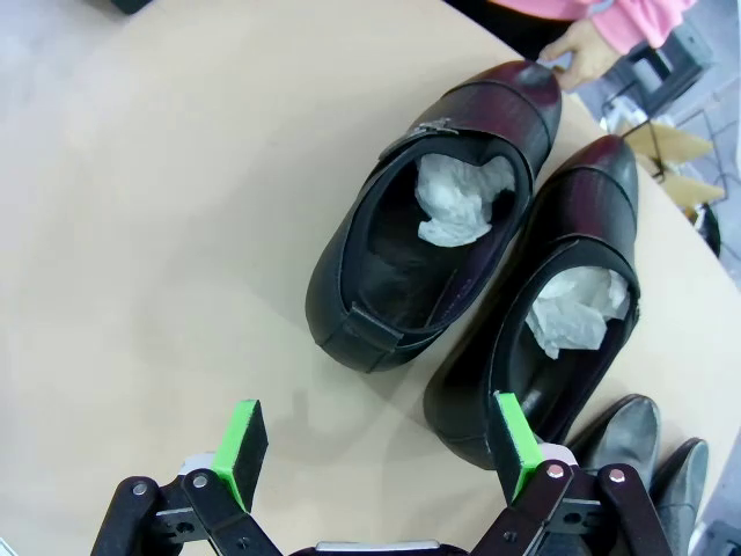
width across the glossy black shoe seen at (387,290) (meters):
0.075
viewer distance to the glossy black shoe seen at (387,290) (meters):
0.233
